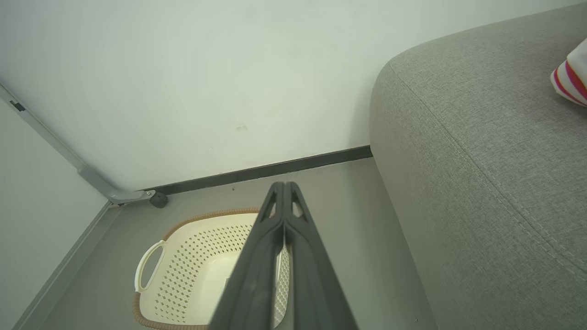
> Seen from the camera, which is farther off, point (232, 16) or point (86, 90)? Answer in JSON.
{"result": "point (86, 90)"}
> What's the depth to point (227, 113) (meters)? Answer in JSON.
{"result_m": 0.647}
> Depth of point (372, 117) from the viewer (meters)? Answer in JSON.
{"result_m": 0.515}
